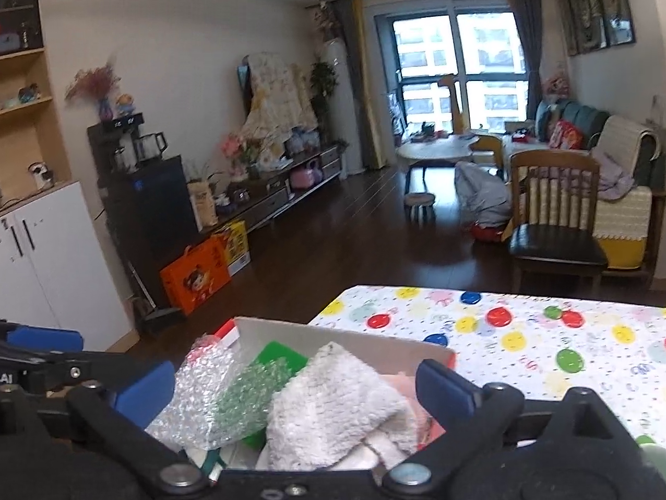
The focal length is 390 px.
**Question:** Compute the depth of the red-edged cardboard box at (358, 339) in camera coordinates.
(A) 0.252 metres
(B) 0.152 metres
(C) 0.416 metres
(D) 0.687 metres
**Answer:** C

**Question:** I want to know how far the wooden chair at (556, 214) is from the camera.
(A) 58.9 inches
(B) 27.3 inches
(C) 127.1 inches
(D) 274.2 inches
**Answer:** A

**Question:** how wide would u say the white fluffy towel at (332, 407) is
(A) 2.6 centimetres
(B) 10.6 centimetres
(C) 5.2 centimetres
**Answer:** B

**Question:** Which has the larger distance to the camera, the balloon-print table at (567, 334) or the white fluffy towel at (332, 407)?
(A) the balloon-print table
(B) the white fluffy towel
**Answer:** A

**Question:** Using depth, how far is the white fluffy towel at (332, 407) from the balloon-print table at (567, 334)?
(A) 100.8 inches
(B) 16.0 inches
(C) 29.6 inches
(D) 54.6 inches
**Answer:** B

